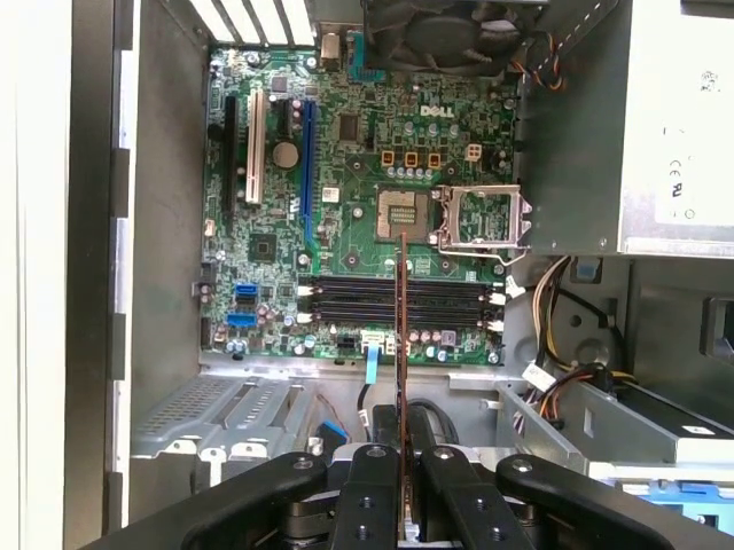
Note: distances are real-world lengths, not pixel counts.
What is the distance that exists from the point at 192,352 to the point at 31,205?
18.1cm

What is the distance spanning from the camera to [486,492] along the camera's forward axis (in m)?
0.093

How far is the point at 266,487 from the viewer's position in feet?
0.325

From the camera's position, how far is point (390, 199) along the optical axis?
14.17 inches

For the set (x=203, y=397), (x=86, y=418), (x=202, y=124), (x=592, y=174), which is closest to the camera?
(x=86, y=418)

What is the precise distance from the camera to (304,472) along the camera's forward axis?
0.349 feet

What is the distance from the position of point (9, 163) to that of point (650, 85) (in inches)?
17.87

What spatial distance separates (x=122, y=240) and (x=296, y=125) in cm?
18.9

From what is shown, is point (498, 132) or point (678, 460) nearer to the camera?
point (678, 460)

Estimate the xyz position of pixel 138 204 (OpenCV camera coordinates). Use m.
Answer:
(-0.136, -0.045, 0.266)

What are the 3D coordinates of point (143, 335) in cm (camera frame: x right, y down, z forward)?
(-13.8, 3.4, 27.8)

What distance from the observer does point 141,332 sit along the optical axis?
0.276 m

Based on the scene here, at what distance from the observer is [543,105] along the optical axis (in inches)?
12.86

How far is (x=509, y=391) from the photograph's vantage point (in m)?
0.347

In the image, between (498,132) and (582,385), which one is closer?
(582,385)

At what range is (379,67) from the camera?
305 mm

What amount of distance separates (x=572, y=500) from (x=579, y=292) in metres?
0.316

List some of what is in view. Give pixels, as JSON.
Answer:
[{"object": "ram", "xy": [405, 343]}]
